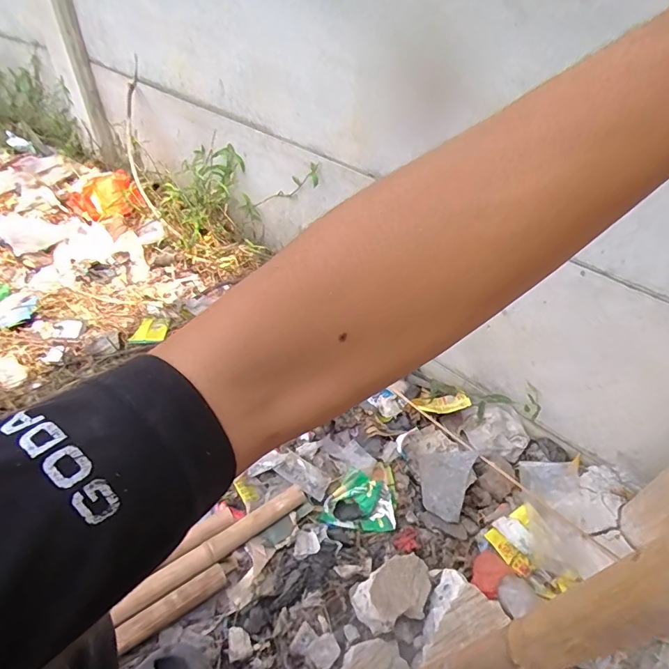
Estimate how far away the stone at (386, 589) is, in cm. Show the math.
Edge pixels: (353, 609), (430, 579)
Real size ≈ 14.2 cm
Size in pixels = √((430 − 353)² + (609 − 579)²) = 83 px
Focal length ≈ 440 px
Distance = focal length × real size / size in pixels = 440 × 14.2 / 83 = 75.3 cm
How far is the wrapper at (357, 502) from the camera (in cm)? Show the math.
Edge pixels: (318, 518), (395, 518)
Real size ≈ 16.7 cm
Size in pixels = 395 − 318 = 77 px
Distance = focal length × real size / size in pixels = 440 × 16.7 / 77 = 95.4 cm
